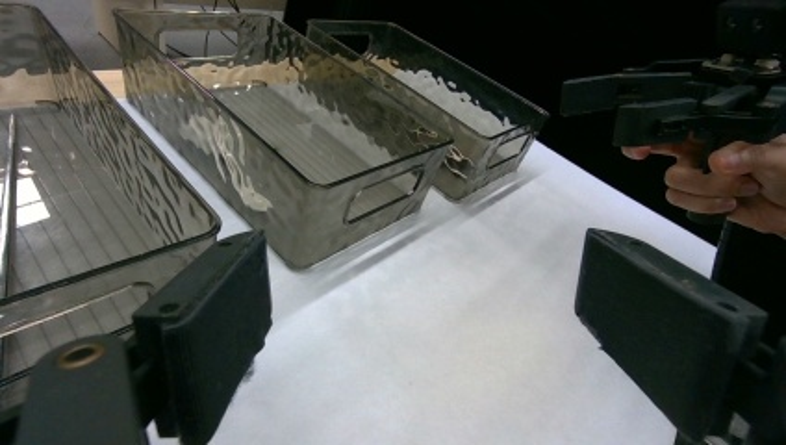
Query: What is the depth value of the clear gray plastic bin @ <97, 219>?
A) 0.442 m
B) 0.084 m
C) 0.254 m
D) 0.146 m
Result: C
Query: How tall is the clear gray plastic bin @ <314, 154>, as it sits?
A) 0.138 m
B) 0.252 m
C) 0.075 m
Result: C
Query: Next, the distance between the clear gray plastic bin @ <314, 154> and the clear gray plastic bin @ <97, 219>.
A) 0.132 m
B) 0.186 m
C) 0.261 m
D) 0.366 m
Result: B
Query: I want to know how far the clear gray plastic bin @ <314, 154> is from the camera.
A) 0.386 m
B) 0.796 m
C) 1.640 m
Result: A
